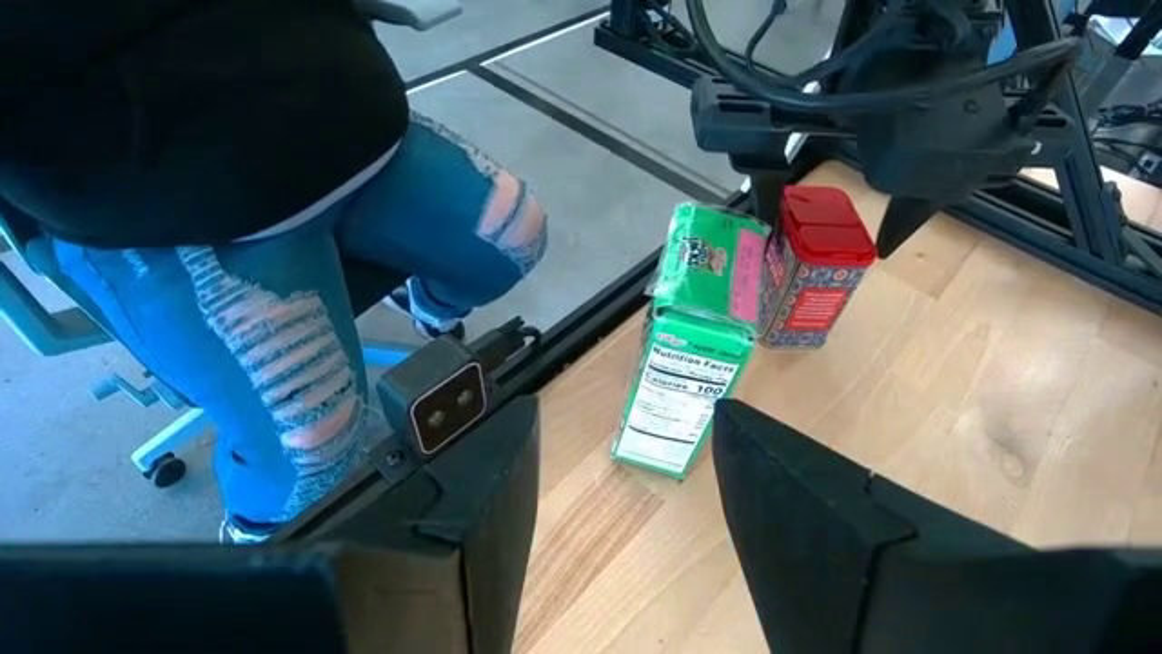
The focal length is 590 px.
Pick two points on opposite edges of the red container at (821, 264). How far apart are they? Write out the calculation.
Real size ≈ 10.0 cm
Edge pixels: (813, 346), (825, 185)
Size in pixels = √((825 - 813)² + (346 - 185)²) = 161 px
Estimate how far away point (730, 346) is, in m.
0.23
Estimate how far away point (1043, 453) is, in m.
0.34
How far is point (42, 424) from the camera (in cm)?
119.6
